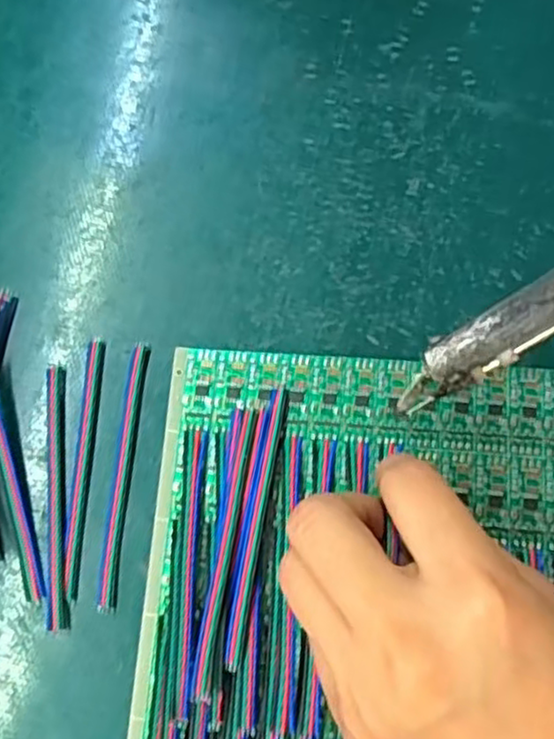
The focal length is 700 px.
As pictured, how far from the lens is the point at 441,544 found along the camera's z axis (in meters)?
0.185

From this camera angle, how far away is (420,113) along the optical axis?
0.297 meters

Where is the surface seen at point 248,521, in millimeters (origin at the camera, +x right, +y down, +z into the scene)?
(-10, 54, 253)

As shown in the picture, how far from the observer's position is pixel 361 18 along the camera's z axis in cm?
30.8

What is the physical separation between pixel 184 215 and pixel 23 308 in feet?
0.247

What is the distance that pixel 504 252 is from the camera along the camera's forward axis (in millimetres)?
279

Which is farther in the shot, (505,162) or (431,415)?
(505,162)

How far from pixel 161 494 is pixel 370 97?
186 millimetres

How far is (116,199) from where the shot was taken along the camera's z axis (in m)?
0.290

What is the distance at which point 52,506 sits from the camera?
259 millimetres

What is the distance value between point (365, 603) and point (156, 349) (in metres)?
0.133

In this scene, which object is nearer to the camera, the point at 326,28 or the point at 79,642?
the point at 79,642

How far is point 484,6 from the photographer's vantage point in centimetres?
30.9

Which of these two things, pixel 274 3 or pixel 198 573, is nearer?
pixel 198 573

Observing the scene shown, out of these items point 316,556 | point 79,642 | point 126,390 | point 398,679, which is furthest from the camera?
point 126,390

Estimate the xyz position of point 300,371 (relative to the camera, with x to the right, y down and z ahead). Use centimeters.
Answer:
(0.9, 0.1, 26.5)

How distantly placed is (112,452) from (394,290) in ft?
0.413

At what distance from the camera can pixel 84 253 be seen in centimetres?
28.4

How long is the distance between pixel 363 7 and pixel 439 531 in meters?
0.237

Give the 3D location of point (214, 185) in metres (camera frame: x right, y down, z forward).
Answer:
(-0.026, -0.076, 0.290)

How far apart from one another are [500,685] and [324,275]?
0.161 metres

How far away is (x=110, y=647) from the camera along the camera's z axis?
245mm

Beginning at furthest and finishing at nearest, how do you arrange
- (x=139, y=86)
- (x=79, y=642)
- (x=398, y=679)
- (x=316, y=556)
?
(x=139, y=86) → (x=79, y=642) → (x=316, y=556) → (x=398, y=679)
